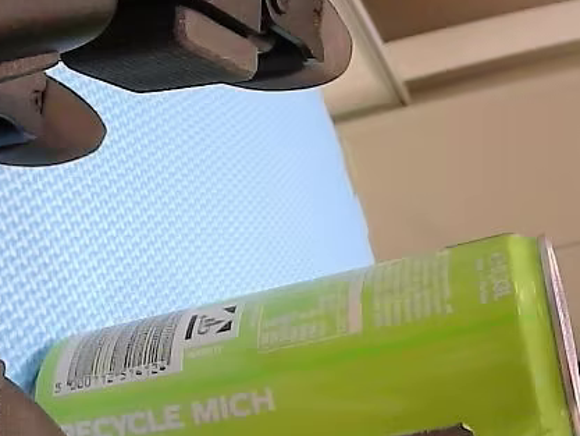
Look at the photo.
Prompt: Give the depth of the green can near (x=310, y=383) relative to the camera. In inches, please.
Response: around 8.5in

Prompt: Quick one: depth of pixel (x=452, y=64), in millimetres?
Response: around 2501mm

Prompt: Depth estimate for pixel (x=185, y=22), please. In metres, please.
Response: around 0.141m

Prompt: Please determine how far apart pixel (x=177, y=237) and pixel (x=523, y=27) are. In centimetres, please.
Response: around 226.1cm

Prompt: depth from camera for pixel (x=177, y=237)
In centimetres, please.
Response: around 36.4cm

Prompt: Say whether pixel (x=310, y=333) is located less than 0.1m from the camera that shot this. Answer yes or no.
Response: no

